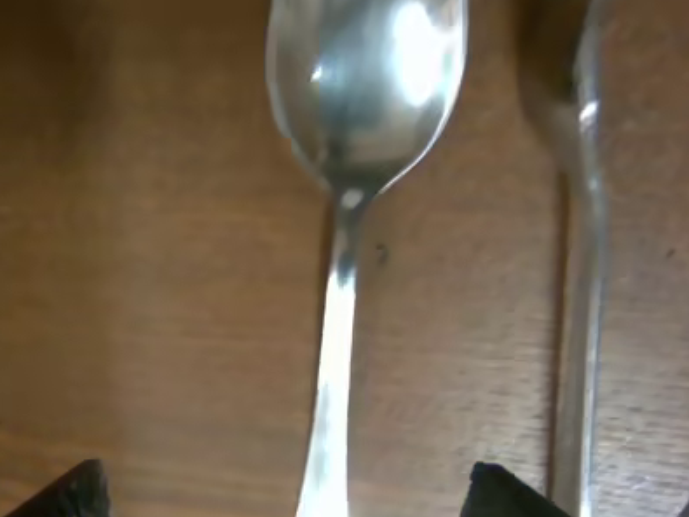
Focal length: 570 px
Question: Is a small rightward camera yaw a good way to centre the metal fork located at (560, 41)?
Answer: yes

Question: If a detector's box for the metal spoon located at (367, 25) landed squarely on the metal fork located at (560, 41), is the box displaced to the left or right of where it belongs?
Answer: right

